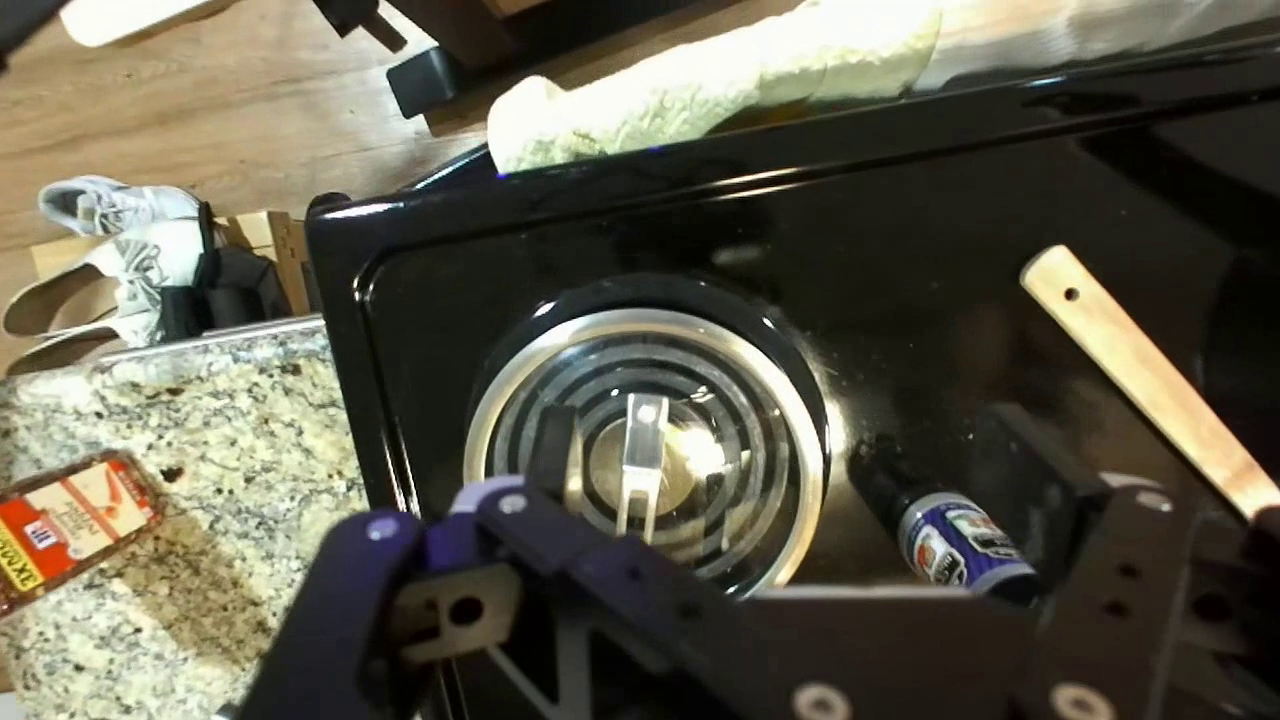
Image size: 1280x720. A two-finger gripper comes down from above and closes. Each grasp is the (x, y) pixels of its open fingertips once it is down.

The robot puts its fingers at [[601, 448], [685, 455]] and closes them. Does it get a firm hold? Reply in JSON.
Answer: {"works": true}

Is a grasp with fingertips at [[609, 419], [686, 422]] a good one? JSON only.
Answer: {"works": true}

